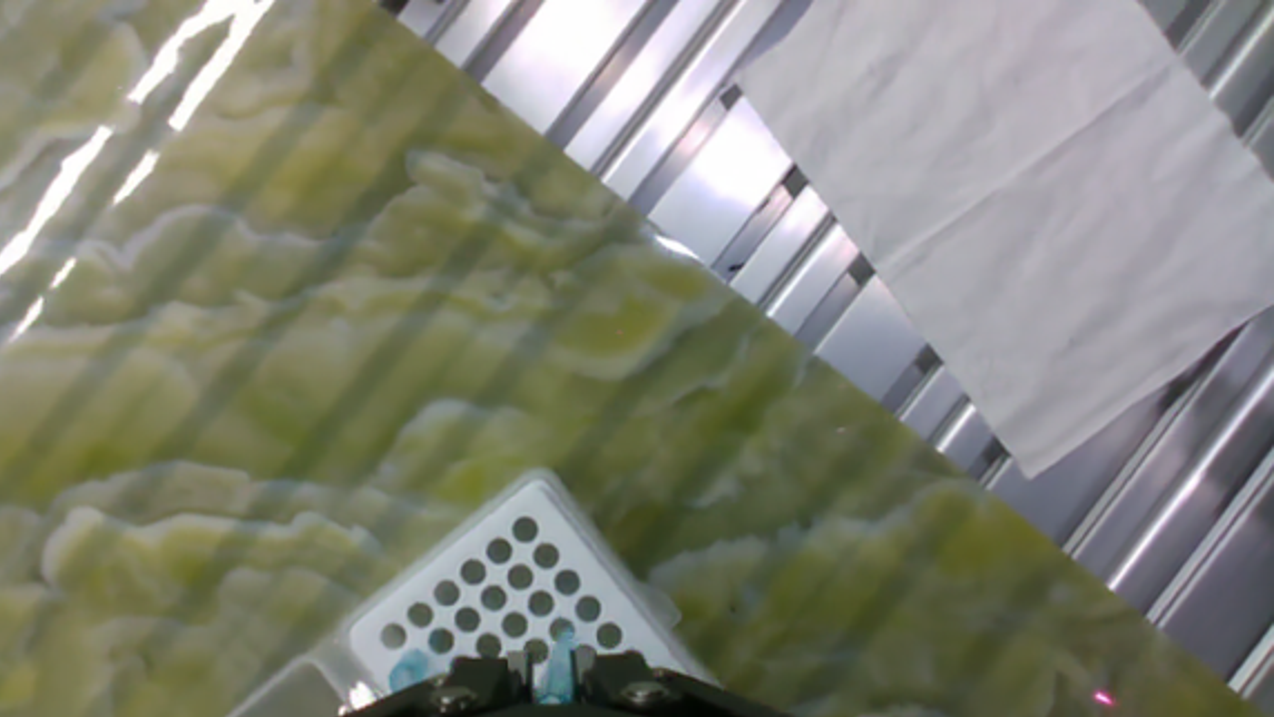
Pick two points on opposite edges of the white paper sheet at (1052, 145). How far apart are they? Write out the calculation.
True span ~ 13.7 cm
Opposite edges: (878, 274), (1175, 55)
Apparent span = sqrt((1175 - 878)**2 + (274 - 55)**2) = 369 px
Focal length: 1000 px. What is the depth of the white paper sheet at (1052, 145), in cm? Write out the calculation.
Distance from the camera = focal length * true span / apparent span = 1000 * 13.7 / 369 = 37.1 cm
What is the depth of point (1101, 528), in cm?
36.9
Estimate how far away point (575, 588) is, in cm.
31.1
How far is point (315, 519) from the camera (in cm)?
36.8
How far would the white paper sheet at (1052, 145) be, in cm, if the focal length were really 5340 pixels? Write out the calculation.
Distance from the camera = focal length * true span / apparent span = 5340 * 13.7 / 369 = 198.3 cm
